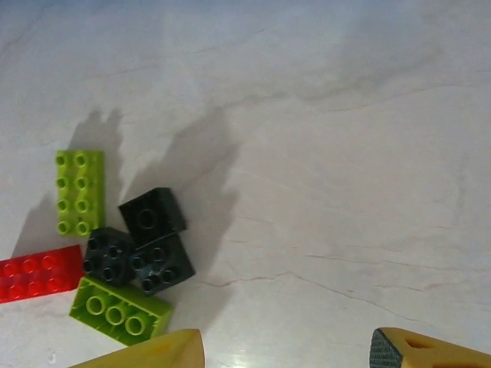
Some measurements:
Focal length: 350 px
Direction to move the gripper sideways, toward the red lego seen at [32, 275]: left.
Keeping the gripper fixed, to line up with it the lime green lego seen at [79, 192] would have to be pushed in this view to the right.
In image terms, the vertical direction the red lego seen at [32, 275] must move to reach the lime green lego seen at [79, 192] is up.
